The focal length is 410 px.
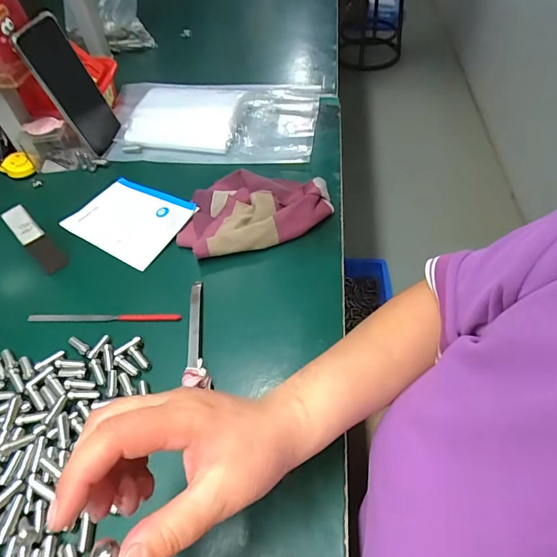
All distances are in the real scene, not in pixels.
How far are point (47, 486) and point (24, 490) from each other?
17 mm

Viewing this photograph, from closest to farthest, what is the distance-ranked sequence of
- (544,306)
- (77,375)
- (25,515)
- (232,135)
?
1. (544,306)
2. (25,515)
3. (77,375)
4. (232,135)

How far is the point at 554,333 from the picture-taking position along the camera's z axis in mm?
199

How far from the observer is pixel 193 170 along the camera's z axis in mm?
586

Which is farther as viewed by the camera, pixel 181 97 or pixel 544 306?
pixel 181 97

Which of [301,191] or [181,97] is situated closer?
[301,191]

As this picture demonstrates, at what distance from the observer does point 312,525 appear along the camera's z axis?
0.29 m

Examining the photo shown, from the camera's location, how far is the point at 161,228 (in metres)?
0.49

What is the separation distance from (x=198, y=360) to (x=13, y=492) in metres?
0.17

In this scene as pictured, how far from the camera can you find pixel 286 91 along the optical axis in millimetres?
652

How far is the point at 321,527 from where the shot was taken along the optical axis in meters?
0.29

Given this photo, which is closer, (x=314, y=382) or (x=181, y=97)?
(x=314, y=382)

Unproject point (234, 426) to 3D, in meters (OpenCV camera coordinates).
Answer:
(-0.023, 0.079, 0.220)

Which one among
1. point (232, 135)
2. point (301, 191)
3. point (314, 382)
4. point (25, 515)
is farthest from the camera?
point (232, 135)

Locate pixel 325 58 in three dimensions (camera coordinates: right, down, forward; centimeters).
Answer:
(8.6, -39.9, 75.1)

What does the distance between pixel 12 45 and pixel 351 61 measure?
2.20m

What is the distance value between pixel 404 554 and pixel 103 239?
0.43m

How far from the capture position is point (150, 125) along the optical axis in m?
0.60

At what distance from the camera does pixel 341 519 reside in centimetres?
29.8

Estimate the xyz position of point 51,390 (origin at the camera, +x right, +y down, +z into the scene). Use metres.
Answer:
(-0.203, 0.100, 0.371)

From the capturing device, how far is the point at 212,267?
1.488 feet

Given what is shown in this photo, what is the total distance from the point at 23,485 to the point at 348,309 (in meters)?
1.05

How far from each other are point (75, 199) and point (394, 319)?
18.11 inches
